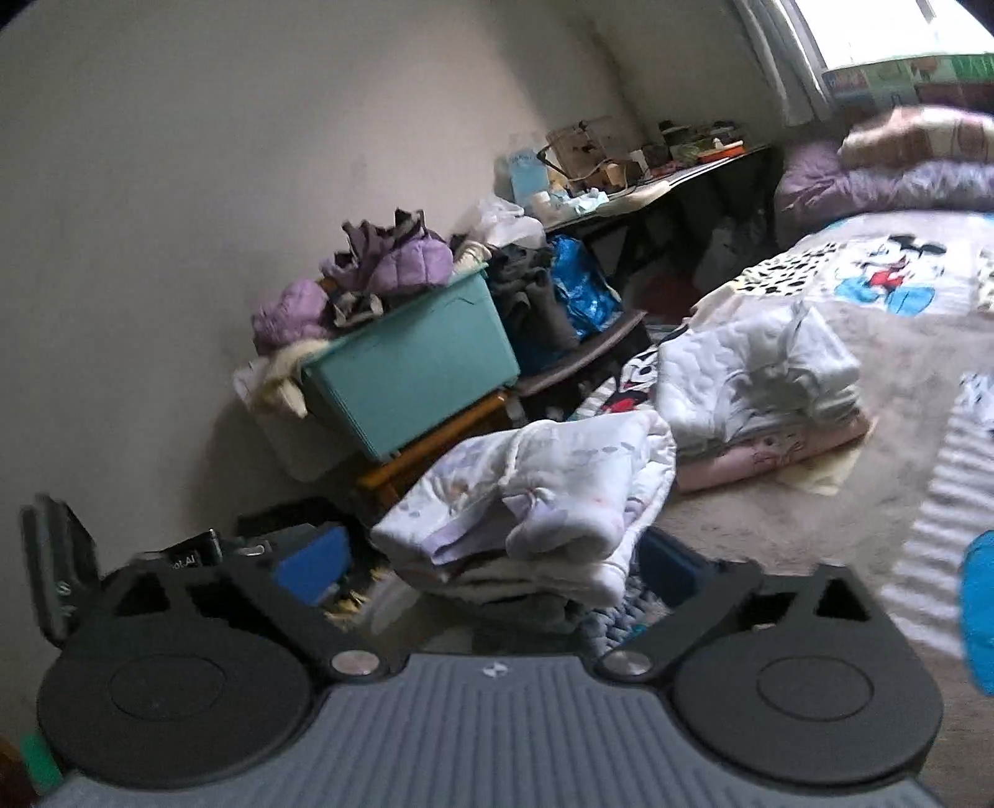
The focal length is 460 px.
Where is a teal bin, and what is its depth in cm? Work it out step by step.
Position in the image: (395, 377)
Endpoints: (382, 317), (438, 423)
Size in pixels = sqrt((438 - 382)^2 + (423 - 317)^2) = 120 px
True size ≈ 27.6 cm
Depth = focal length * true size / size in pixels = 460 * 27.6 / 120 = 105.8 cm
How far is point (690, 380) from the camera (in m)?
0.440
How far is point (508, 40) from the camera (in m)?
1.400
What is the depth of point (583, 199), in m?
1.240
